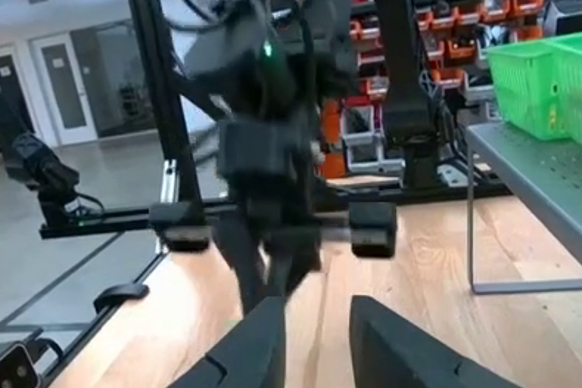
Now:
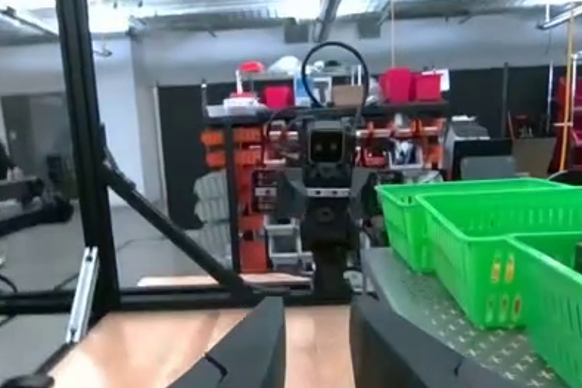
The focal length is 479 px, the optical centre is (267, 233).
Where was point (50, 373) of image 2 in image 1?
[145, 282]
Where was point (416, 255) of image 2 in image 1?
[542, 120]
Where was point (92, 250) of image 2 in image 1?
[171, 162]
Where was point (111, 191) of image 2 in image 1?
[184, 99]
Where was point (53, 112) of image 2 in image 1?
[121, 42]
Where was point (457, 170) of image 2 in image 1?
hidden
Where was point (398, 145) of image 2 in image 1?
[488, 31]
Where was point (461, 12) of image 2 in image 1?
out of view
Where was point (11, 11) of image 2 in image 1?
out of view
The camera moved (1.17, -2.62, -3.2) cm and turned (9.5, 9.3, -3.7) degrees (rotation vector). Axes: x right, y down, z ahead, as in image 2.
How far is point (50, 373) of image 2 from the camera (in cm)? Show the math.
In image 1: (145, 282)
Lens distortion: small
Without the rotation = (145, 282) rotated by (-9.5, -9.3, 3.7) degrees = (46, 358)
Disparity in y = 358 − 373 = -15 px
Pixels from centre = 358 − 233 = 125 px
Depth = (focal length × move down − pixels from centre × move ahead) / disparity = (479 × (-2.62) − 125 × (-3.2)) / (-15) = (-1254.98 − (-400)) / (-15) = -854.98 / (-15) = 57.0 cm
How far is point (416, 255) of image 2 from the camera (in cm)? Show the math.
In image 1: (542, 120)
Lens distortion: small
Without the rotation = (542, 120) rotated by (-9.5, -9.3, 3.7) degrees = (446, 220)
Disparity in y = 220 − 255 = -35 px
Pixels from centre = 220 − 233 = -13 px
Depth = (focal length × move down − pixels from centre × move ahead) / disparity = (479 × (-2.62) − (-13) × (-3.2)) / (-35) = (-1254.98 − 41.6) / (-35) = -1296.58 / (-35) = 37.0 cm
